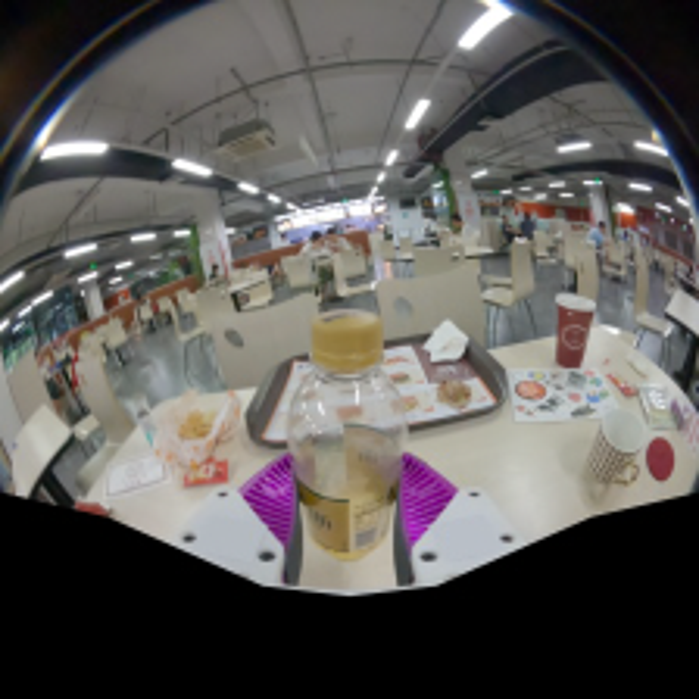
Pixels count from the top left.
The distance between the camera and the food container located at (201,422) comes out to 39 centimeters.
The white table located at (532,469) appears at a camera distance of 24 centimeters.
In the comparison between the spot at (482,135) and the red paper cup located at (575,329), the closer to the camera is the red paper cup located at (575,329).
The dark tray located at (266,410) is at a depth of 45 centimeters.
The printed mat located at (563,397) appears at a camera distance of 33 centimeters.
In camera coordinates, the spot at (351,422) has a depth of 9 centimeters.
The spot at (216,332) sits 77 centimeters from the camera.
